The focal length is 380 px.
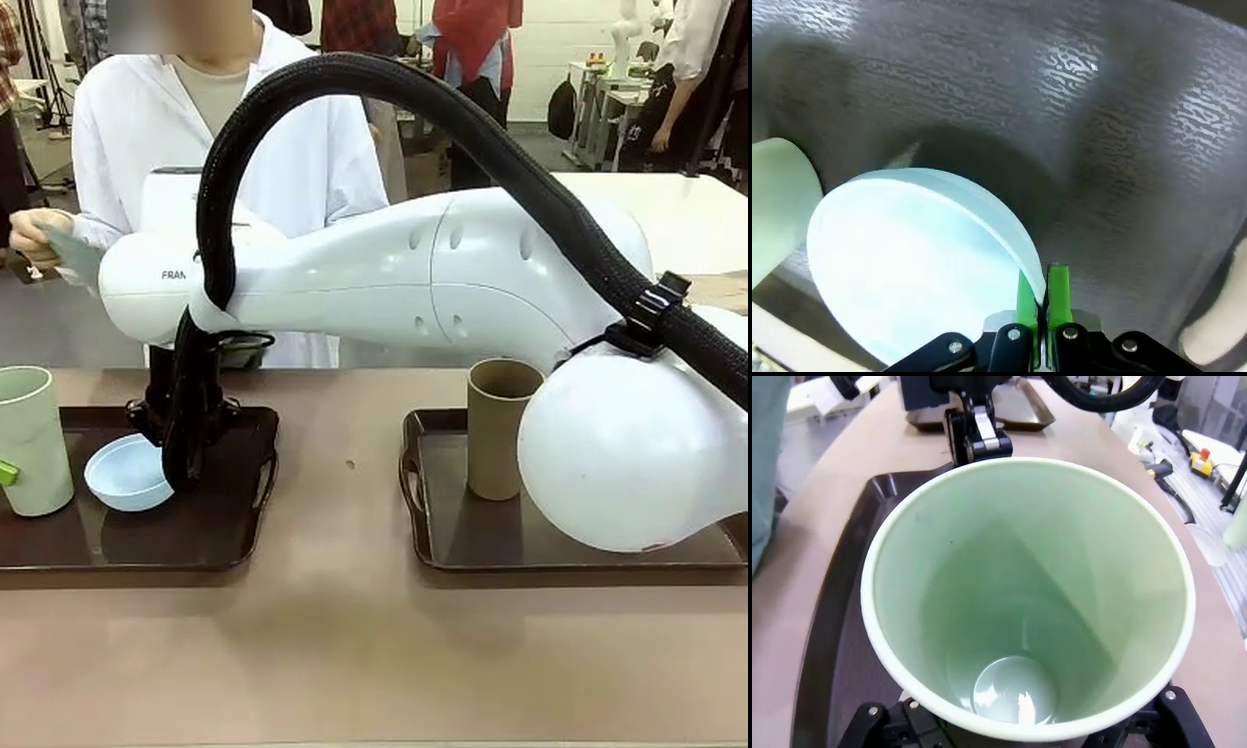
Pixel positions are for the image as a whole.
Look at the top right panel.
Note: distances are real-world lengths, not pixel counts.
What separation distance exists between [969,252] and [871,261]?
47 mm

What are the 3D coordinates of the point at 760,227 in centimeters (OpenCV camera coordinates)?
(-11.9, 2.0, 16.2)

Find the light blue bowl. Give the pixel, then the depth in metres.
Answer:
[919, 260], 0.171 metres

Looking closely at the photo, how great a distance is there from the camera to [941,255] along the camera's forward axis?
16.9 centimetres

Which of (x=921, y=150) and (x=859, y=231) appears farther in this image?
(x=921, y=150)

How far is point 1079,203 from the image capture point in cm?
17.2

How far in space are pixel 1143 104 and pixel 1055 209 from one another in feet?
0.208

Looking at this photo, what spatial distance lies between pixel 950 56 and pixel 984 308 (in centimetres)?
11.4

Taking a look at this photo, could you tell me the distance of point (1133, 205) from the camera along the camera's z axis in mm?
165

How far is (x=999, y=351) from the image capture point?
0.097 metres

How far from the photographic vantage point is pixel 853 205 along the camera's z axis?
0.498ft

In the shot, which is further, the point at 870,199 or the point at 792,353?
the point at 792,353

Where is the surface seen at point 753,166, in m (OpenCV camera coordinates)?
(-0.128, -0.010, 0.169)

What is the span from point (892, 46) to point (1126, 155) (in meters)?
0.116

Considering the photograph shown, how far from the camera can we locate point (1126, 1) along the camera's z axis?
0.131 m

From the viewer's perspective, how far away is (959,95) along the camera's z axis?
165 mm

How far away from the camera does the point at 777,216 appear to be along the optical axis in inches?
6.90

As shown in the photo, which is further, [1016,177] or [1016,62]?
[1016,177]
